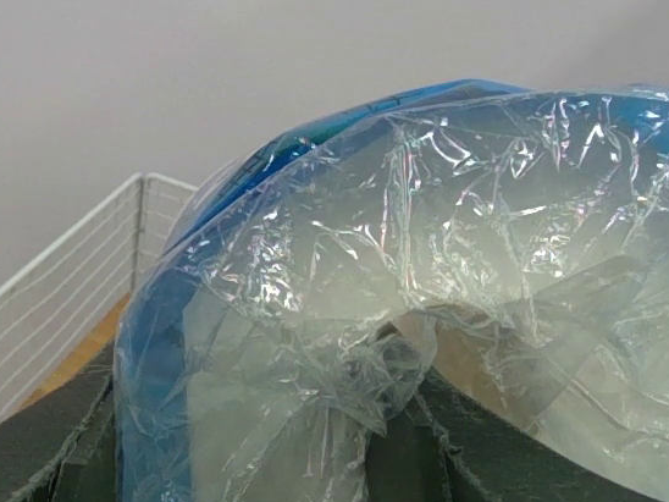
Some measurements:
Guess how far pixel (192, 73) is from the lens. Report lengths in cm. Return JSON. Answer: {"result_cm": 46.8}
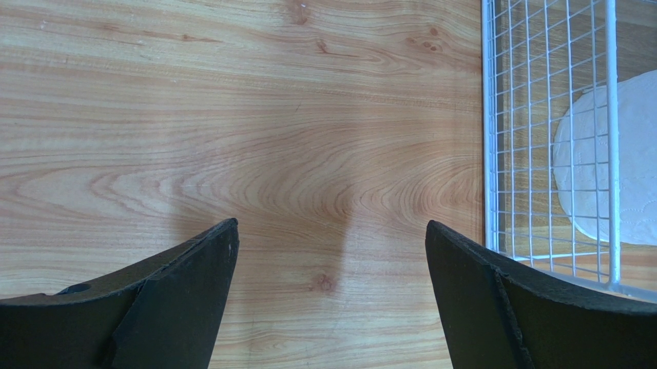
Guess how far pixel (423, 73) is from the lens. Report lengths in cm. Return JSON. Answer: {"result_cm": 21.8}
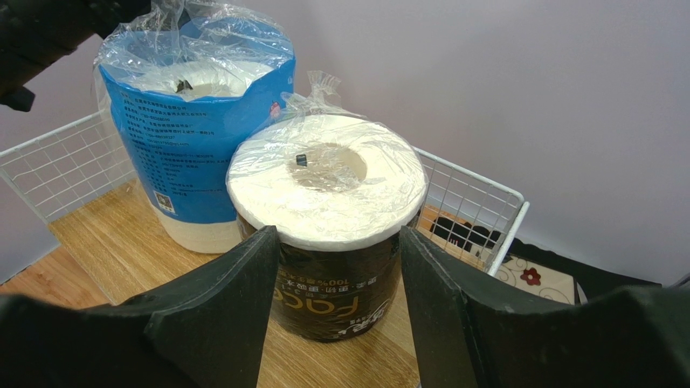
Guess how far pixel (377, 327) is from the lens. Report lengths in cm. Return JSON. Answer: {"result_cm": 22.3}
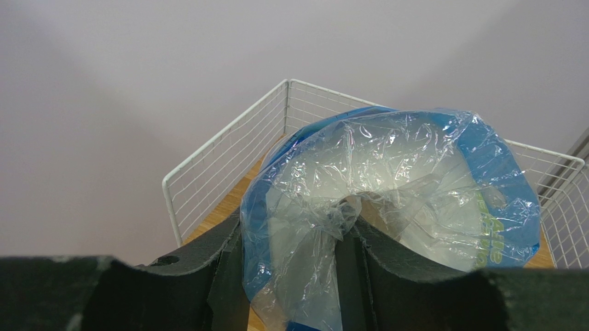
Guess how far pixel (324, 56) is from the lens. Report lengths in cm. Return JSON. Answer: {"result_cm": 40.8}
